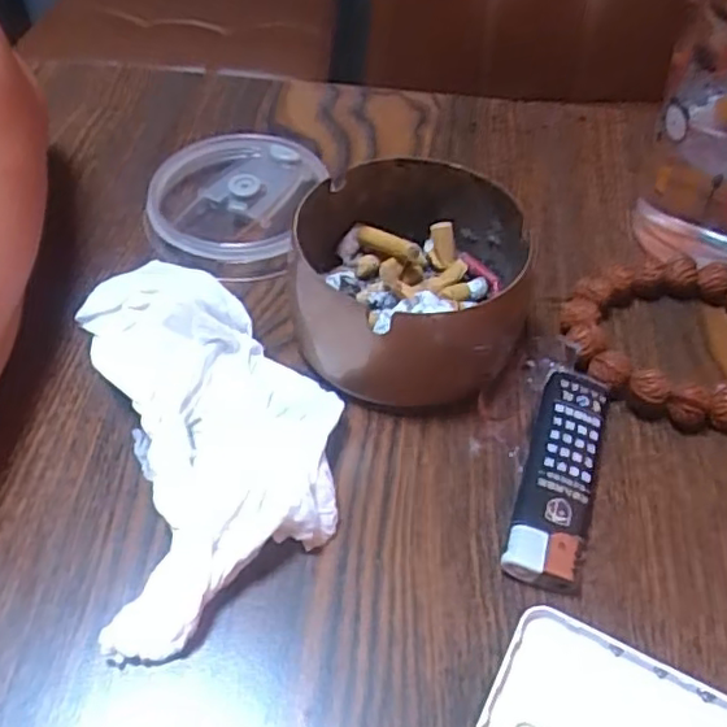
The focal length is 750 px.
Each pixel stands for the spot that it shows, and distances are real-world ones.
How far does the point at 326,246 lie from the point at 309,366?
0.055 m

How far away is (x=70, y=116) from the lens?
388 mm

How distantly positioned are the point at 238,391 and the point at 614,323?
153 millimetres

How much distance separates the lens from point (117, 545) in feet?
0.777

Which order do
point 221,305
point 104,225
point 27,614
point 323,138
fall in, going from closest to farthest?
point 27,614
point 221,305
point 104,225
point 323,138

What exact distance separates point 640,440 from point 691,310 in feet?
0.247

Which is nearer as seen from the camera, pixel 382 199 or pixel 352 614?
pixel 352 614

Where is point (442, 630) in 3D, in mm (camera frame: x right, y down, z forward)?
(23, 79, 222)

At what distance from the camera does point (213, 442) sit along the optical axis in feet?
0.818

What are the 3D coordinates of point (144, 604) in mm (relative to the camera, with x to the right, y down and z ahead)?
(-63, 69, 216)

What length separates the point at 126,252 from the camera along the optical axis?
0.324 m

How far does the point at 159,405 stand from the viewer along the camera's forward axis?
0.246m

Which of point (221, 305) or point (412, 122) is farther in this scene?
point (412, 122)

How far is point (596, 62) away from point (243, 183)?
0.833 m

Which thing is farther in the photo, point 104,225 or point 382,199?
point 104,225

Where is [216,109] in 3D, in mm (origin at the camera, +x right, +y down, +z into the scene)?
(-78, -134, 397)

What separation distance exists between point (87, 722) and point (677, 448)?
8.19 inches

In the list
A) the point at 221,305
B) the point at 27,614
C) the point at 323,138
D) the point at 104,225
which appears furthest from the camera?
the point at 323,138

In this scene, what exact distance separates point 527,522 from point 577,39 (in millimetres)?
902

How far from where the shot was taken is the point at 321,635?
21.9 centimetres

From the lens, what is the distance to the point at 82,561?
9.14 inches

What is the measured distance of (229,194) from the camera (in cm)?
33.0

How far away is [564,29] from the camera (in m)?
0.953
